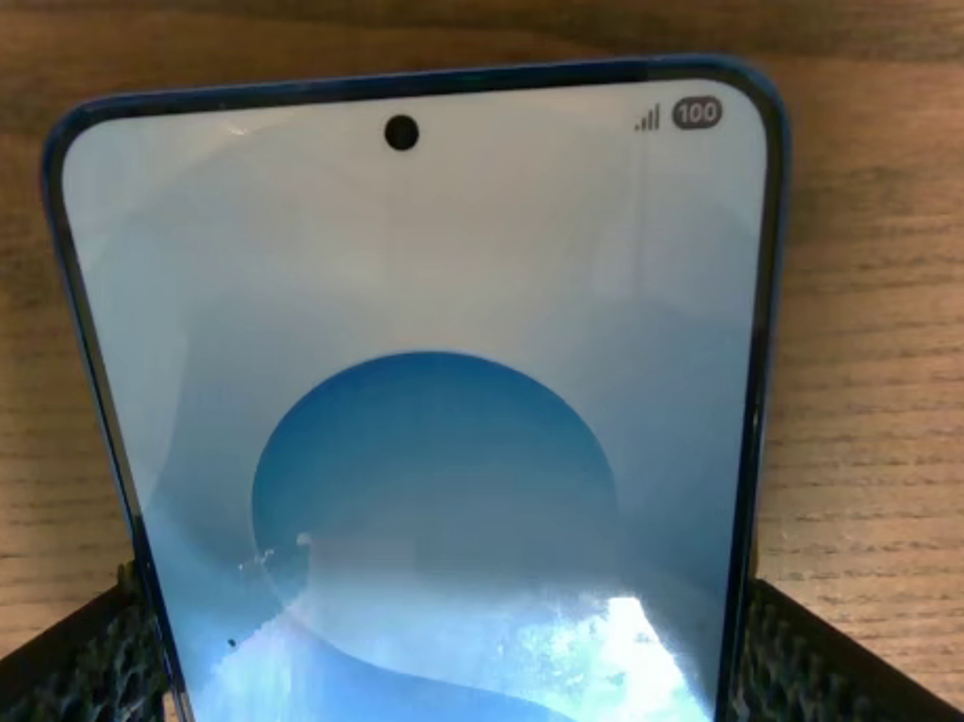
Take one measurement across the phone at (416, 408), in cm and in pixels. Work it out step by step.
Real size ≈ 7.7 cm
Edge pixels: (99, 411), (764, 405)
Apparent size = √((764 - 99)² + (411 - 405)²) = 665 px
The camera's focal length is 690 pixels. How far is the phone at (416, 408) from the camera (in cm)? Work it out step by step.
Depth = focal length × real size / apparent size = 690 × 7.7 / 665 = 8.0 cm
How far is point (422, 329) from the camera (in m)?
0.075
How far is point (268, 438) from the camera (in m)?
0.080
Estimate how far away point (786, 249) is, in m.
0.079
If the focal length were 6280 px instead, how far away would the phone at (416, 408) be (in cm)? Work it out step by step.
Depth = focal length × real size / apparent size = 6280 × 7.7 / 665 = 72.7 cm
